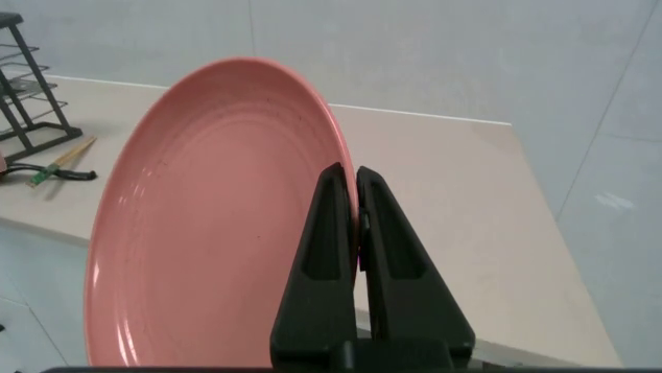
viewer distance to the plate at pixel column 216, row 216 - 17.1 cm
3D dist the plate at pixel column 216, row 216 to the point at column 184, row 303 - 4.6 cm
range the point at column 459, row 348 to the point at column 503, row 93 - 75.2 cm
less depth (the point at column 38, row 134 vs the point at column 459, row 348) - the point at column 459, row 348
